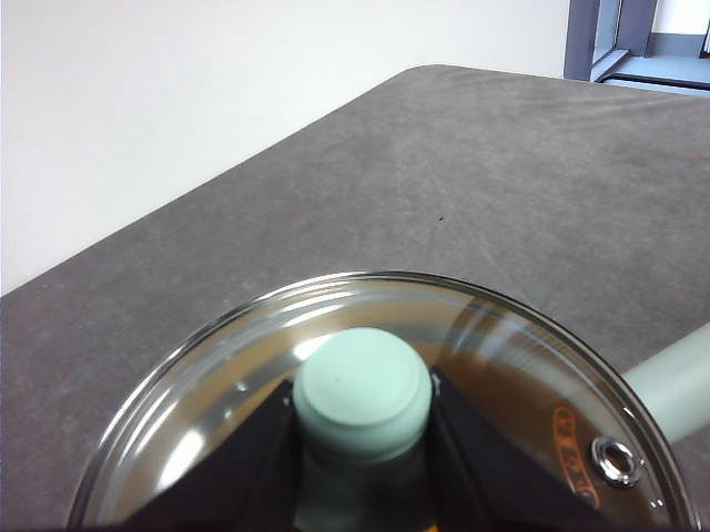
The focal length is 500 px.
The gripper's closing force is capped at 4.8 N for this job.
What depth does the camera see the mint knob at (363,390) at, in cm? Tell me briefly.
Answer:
Somewhere near 10.5 cm.
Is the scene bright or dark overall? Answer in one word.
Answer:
Bright
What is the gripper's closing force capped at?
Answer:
The closing force is capped at 4.8 N.
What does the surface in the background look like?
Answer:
A dark grey, matte tabletop
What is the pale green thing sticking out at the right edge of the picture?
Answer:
A handle
